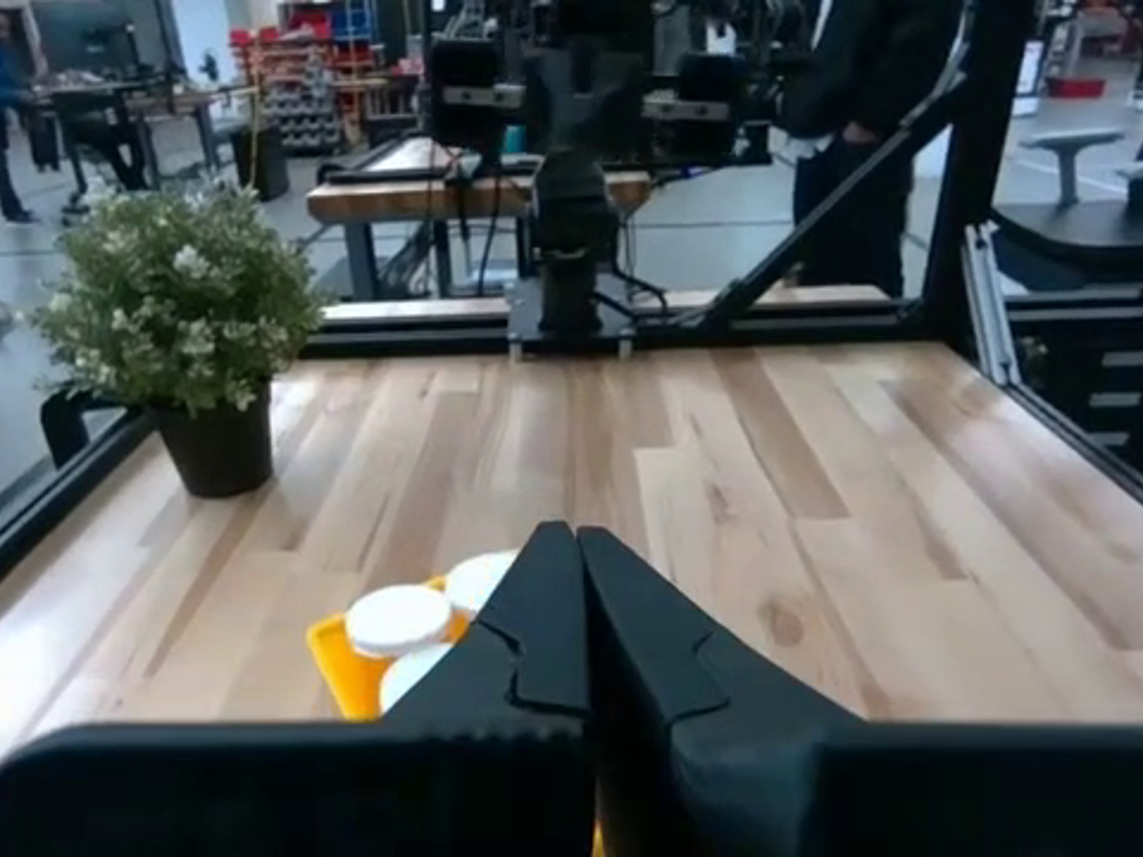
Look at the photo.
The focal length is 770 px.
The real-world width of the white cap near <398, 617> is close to 4 centimeters.
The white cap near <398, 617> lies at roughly 32 centimeters from the camera.
